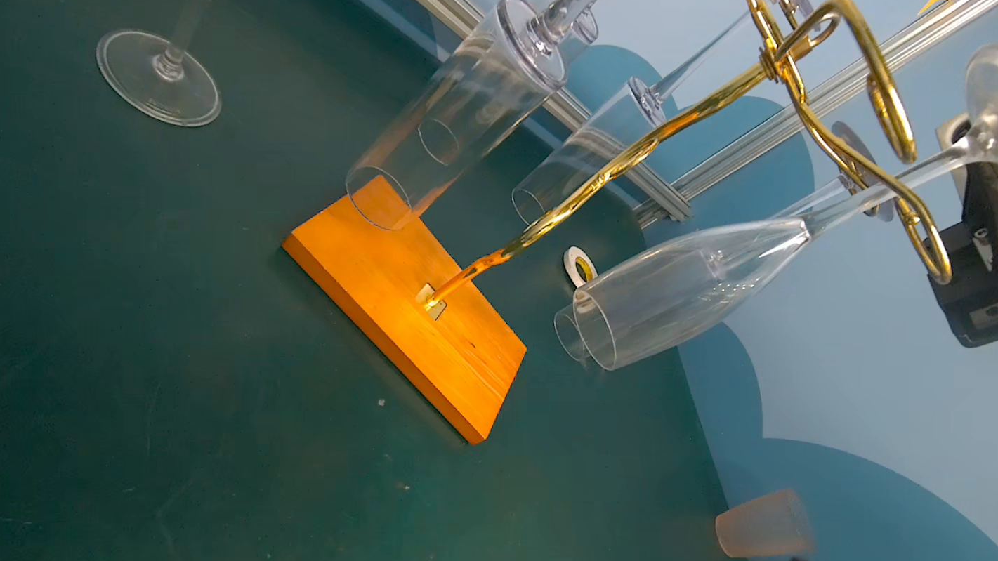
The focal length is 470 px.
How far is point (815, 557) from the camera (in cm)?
71.9
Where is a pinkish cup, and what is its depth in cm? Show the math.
Location: (762, 523)
Edge pixels: (718, 540), (808, 518)
Span in pixels = √((808 − 718)² + (540 − 518)²) = 93 px
Real span ≈ 12.6 cm
Distance from the camera = focal length × real span ÷ span in pixels = 470 × 12.6 ÷ 93 = 63.7 cm
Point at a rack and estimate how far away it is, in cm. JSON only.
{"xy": [916, 220], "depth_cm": 21.1}
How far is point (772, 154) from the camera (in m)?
0.866
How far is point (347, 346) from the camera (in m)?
0.346
